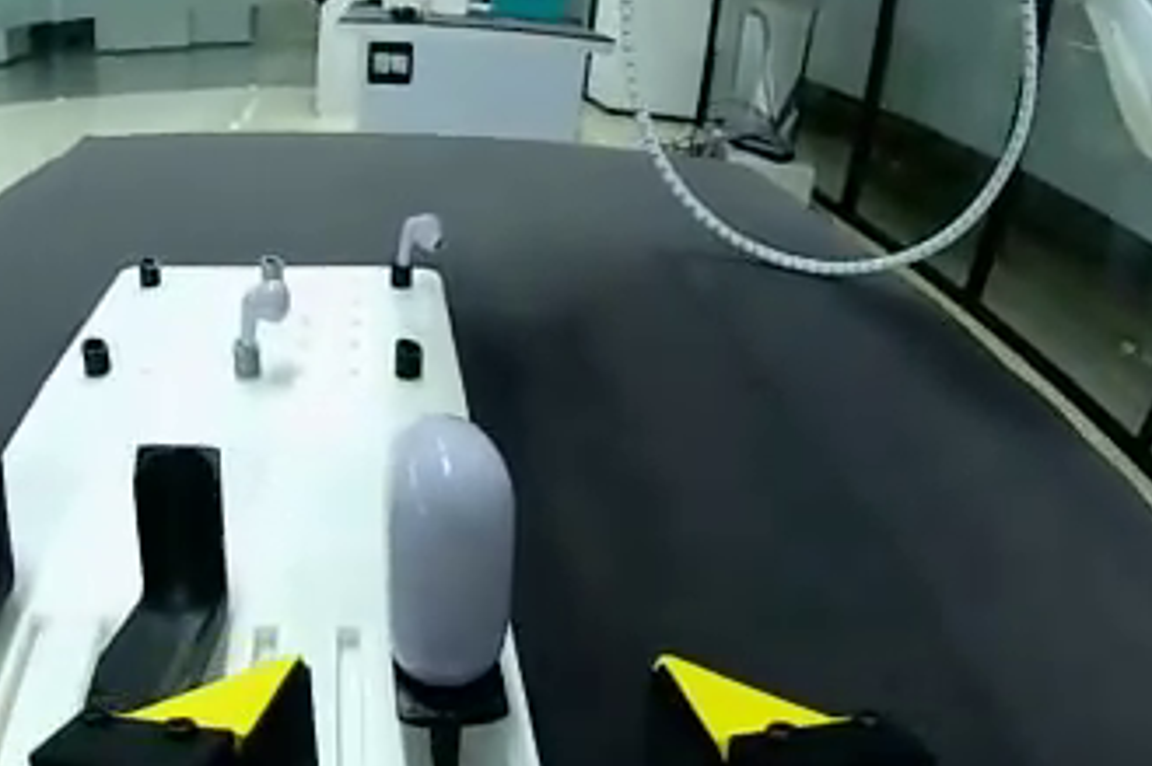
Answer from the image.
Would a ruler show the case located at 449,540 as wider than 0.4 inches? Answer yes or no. Yes
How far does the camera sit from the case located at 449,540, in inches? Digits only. 4.7
